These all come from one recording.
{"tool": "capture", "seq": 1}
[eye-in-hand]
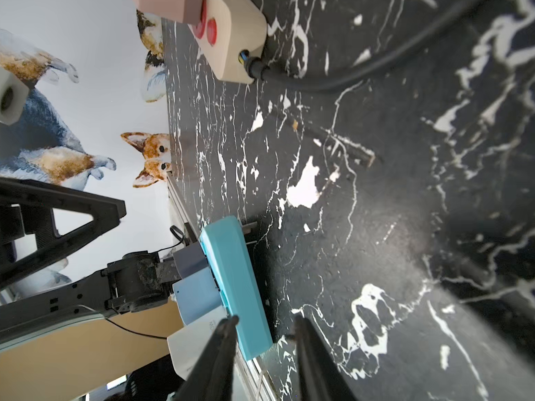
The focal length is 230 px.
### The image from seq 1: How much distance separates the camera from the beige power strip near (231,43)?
roughly 15.8 cm

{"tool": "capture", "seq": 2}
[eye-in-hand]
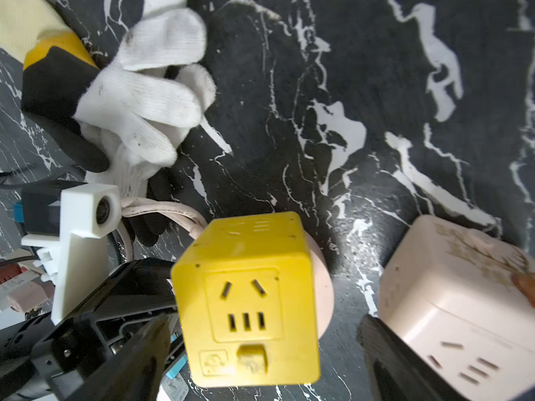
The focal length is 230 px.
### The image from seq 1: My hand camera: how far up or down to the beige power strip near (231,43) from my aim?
up by 10.6 cm

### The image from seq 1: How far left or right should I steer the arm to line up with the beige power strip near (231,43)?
left by 2.6 cm

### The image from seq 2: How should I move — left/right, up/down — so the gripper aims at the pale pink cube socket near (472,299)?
right by 8.0 cm, up by 1.5 cm

